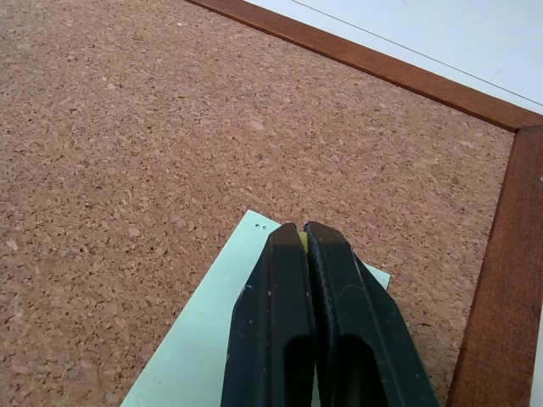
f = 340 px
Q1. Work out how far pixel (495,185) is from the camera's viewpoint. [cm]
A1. 12.9 cm.

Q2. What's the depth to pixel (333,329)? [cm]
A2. 6.1 cm.

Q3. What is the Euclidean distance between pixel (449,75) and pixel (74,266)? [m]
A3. 0.199 m.

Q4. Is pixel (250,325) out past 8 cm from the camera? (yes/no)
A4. No.

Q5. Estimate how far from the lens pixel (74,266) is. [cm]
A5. 9.9 cm.

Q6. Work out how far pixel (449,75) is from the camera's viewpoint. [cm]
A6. 18.1 cm.

